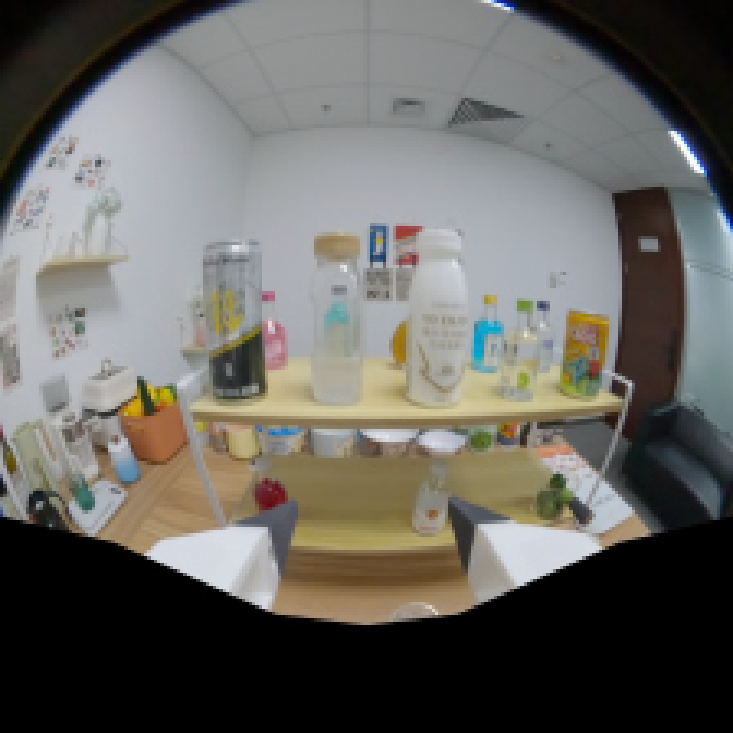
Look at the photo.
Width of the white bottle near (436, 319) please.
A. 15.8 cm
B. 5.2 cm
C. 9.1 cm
B. 5.2 cm
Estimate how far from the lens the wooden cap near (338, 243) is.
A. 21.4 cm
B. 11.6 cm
A. 21.4 cm
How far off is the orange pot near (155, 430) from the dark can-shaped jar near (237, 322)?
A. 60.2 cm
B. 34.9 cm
A. 60.2 cm
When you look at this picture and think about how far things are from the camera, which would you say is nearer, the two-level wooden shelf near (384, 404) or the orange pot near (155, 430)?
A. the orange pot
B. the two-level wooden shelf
B. the two-level wooden shelf
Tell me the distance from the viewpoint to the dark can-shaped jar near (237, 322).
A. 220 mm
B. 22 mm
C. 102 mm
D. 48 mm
A. 220 mm
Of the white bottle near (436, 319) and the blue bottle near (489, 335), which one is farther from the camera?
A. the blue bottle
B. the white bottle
A. the blue bottle
